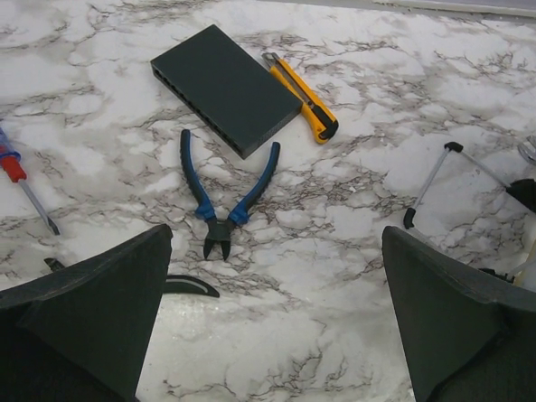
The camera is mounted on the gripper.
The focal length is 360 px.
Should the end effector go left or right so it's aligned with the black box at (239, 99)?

That's left.

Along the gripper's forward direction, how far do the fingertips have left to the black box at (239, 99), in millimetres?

About 267 millimetres.

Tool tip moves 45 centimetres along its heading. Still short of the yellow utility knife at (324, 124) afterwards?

no

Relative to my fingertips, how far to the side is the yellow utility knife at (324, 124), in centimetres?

Probably 5 centimetres right.

